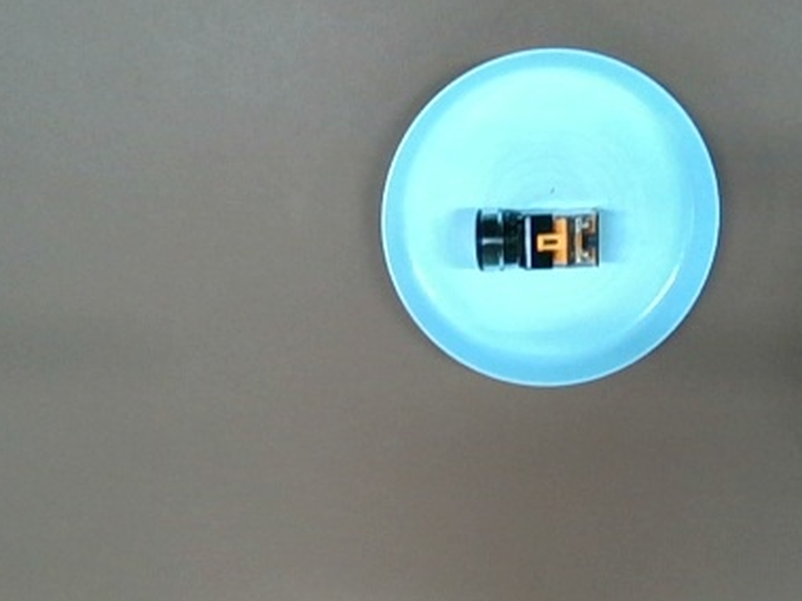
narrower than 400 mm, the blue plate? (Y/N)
Y
